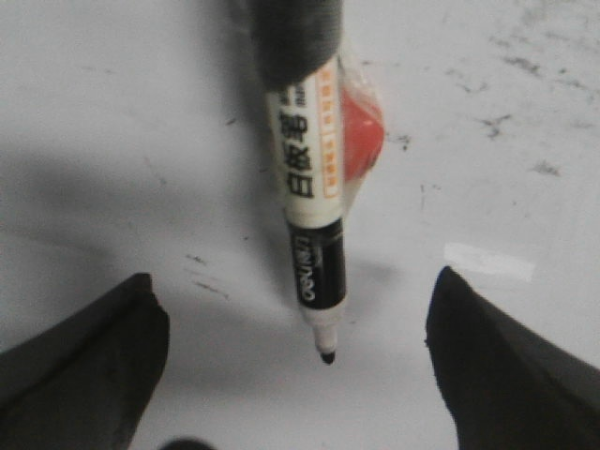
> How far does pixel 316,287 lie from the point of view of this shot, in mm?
125 millimeters.
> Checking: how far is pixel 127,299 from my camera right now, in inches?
3.7 inches.
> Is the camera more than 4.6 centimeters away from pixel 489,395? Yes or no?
Yes.
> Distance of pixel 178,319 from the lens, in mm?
174 millimeters.
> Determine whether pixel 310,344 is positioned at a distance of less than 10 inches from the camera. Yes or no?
Yes.
